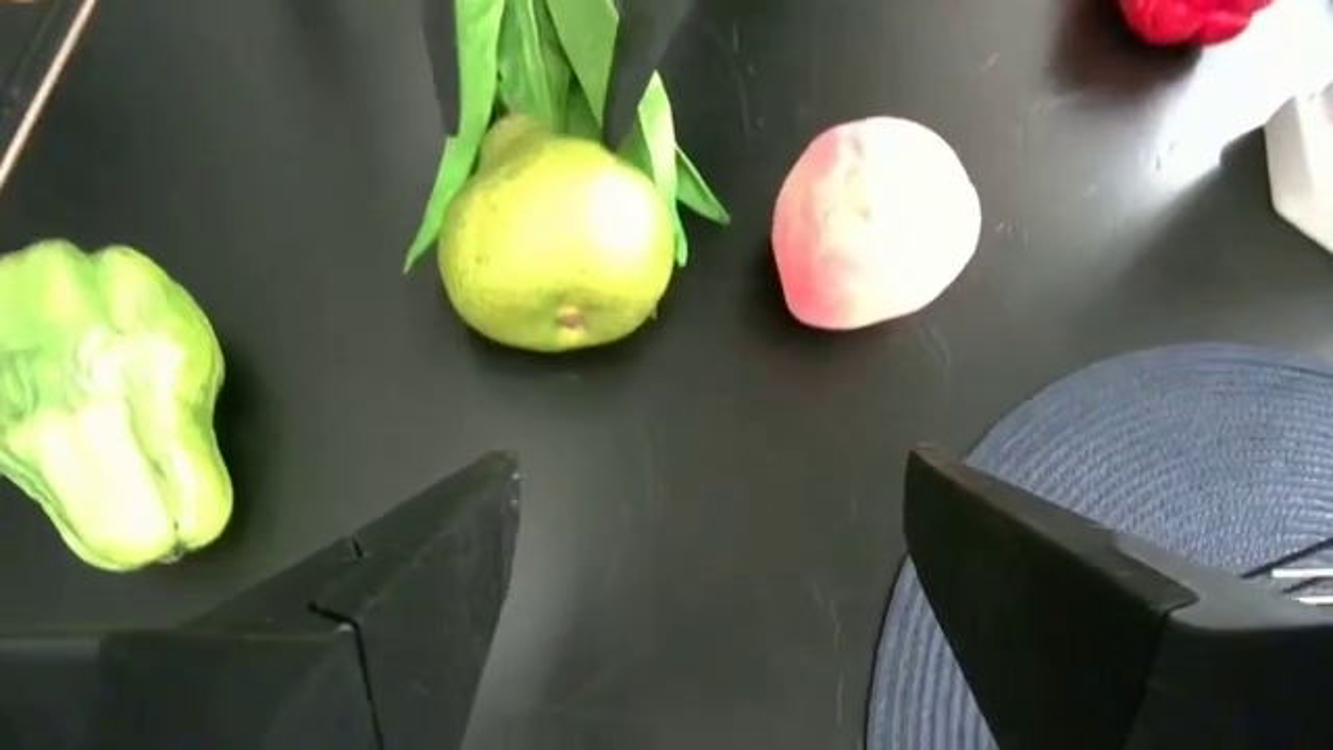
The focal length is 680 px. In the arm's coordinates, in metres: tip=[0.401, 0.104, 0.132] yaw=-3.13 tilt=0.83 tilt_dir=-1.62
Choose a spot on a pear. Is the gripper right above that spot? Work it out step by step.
Pear: pixel (555, 255)
Going straight down, the gripper lands at: (667, 601)
Error right in the picture: about -0.040 m
Error up in the picture: about 0.093 m
Picture right, in the arm's axes = (cos(yaw), sin(yaw)) = (cos(-3.13), sin(-3.13)) = (-1.000, -0.012)
Picture up, in the arm's axes = (-sin(yaw), cos(yaw)) = (0.012, -1.000)
Move = error right * picture right + error up * picture up = -0.040 * (-1.000, -0.012) + 0.093 * (0.012, -1.000) = (0.041, -0.093) m
Target = tip + move = (0.401, 0.104) + (0.041, -0.093) = (0.442, 0.011) m
Length of the move = sqrt(0.041^2 + (-0.093)^2) = 0.102 m
Lined up (within 0.02 m)? 0.102 >= 0.02, so no
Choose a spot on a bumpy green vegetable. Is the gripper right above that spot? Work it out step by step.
Bumpy green vegetable: pixel (115, 407)
Going straight down, the gripper lands at: (667, 601)
Error right in the picture: about -0.162 m
Error up in the picture: about 0.043 m
Picture right, in the arm's axes = (cos(yaw), sin(yaw)) = (cos(-3.13), sin(-3.13)) = (-1.000, -0.012)
Picture up, in the arm's axes = (-sin(yaw), cos(yaw)) = (0.012, -1.000)
Move = error right * picture right + error up * picture up = -0.162 * (-1.000, -0.012) + 0.043 * (0.012, -1.000) = (0.163, -0.041) m
Target = tip + move = (0.401, 0.104) + (0.163, -0.041) = (0.564, 0.063) m
Length of the move = sqrt(0.163^2 + (-0.041)^2) = 0.168 m
Lined up (within 0.02 m)? 0.168 >= 0.02, so no
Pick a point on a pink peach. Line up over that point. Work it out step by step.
Pink peach: pixel (875, 219)
Going straight down, the gripper lands at: (667, 601)
Error right in the picture: about 0.067 m
Error up in the picture: about 0.116 m
Picture right, in the arm's axes = (cos(yaw), sin(yaw)) = (cos(-3.13), sin(-3.13)) = (-1.000, -0.012)
Picture up, in the arm's axes = (-sin(yaw), cos(yaw)) = (0.012, -1.000)
Move = error right * picture right + error up * picture up = 0.067 * (-1.000, -0.012) + 0.116 * (0.012, -1.000) = (-0.066, -0.117) m
Target = tip + move = (0.401, 0.104) + (-0.066, -0.117) = (0.335, -0.013) m
Length of the move = sqrt((-0.066)^2 + (-0.117)^2) = 0.134 m
Lined up before moving (within 0.02 m)? 0.134 >= 0.02, so no
